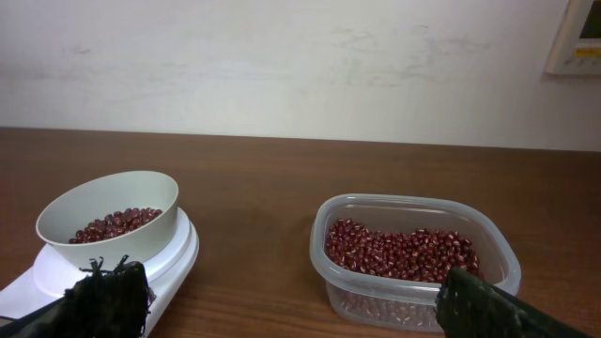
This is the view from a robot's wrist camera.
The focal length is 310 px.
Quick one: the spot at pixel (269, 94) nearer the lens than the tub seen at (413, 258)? no
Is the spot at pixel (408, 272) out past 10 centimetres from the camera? yes
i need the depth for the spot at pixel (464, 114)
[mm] 566 millimetres, roughly.
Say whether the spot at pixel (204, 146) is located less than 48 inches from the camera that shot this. yes
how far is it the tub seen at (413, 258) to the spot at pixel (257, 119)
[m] 0.437 metres
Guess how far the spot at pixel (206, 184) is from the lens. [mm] Approximately 483 millimetres.
